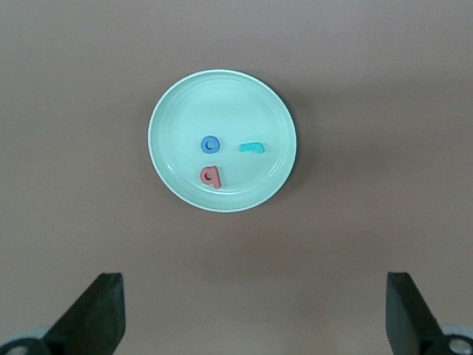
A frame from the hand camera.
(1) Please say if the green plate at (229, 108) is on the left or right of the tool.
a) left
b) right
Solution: a) left
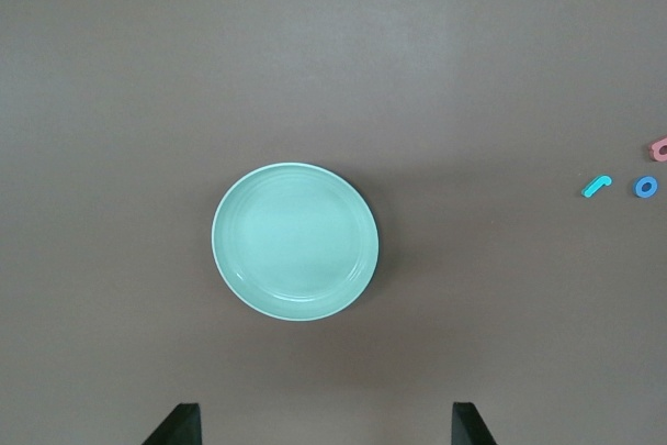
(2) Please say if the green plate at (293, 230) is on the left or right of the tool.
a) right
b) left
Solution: b) left
